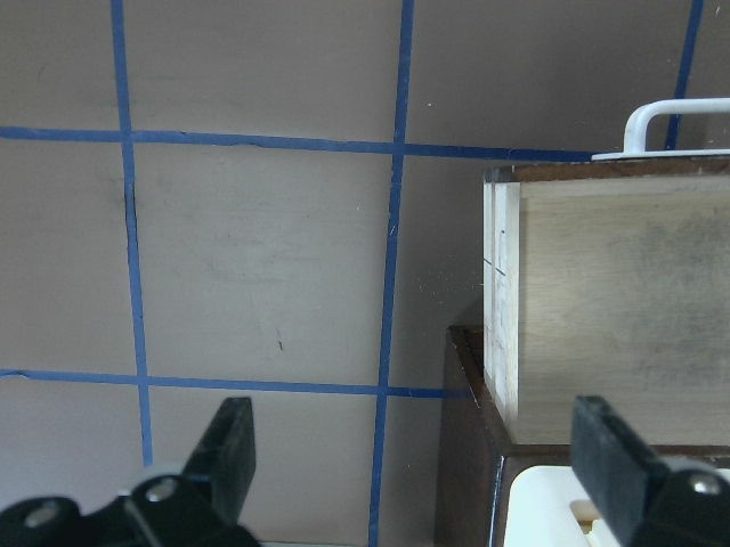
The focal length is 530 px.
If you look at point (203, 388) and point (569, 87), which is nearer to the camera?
point (569, 87)

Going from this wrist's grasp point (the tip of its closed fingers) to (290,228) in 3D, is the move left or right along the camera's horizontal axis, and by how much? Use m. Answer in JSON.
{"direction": "left", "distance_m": 0.088}

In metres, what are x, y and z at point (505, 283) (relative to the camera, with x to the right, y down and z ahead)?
(0.081, 0.007, 0.327)

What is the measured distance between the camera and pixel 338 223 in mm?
487

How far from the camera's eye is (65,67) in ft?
1.480

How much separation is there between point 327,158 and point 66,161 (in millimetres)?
232

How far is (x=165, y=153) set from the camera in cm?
47.0

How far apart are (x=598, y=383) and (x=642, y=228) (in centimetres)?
11.6

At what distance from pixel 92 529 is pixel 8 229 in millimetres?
492

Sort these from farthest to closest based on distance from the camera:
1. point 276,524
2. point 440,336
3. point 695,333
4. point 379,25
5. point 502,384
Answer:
point 276,524, point 440,336, point 379,25, point 695,333, point 502,384

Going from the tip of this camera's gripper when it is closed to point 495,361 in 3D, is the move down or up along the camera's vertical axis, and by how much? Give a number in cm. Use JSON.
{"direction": "down", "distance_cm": 2.4}

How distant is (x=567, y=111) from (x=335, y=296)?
26.5 centimetres

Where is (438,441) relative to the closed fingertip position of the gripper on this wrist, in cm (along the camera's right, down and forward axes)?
(5.4, 13.5, 38.6)

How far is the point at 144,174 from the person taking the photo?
0.475m

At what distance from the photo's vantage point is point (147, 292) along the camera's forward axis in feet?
1.653

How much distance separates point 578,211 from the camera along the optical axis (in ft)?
1.207

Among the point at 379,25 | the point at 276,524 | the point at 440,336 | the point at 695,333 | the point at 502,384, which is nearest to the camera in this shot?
the point at 502,384

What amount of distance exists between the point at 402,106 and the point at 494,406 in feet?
0.856

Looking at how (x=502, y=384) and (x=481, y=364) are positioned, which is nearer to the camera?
(x=502, y=384)

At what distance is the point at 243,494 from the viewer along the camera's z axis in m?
0.134

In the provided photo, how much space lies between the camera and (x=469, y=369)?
42.1cm

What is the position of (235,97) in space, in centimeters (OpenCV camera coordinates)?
(-11.9, -15.0, 45.8)

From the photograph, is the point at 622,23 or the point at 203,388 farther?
the point at 203,388

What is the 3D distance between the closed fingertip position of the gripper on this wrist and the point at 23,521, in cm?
9.9

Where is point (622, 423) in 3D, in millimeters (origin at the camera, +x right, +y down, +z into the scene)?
(57, 35, 123)

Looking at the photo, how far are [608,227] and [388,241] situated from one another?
0.193m

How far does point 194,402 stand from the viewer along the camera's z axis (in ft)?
1.751
